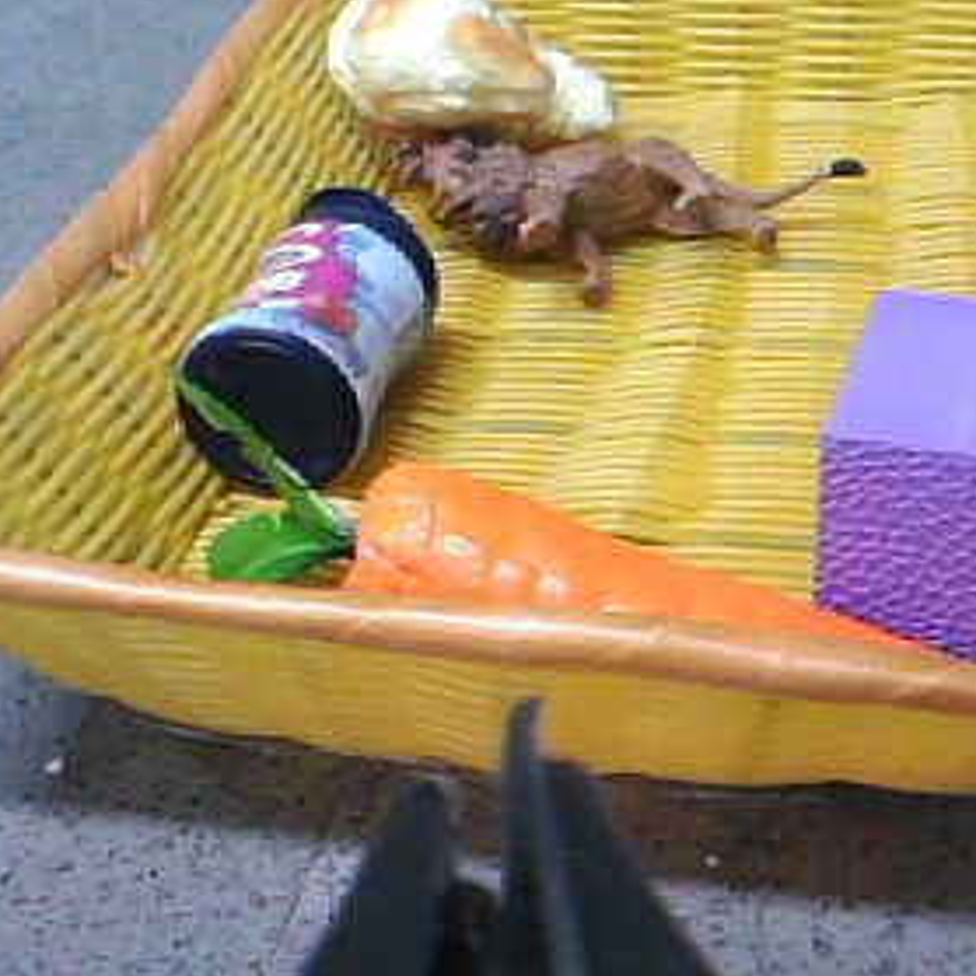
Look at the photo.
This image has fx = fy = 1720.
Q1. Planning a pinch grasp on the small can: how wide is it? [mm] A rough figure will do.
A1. 43 millimeters

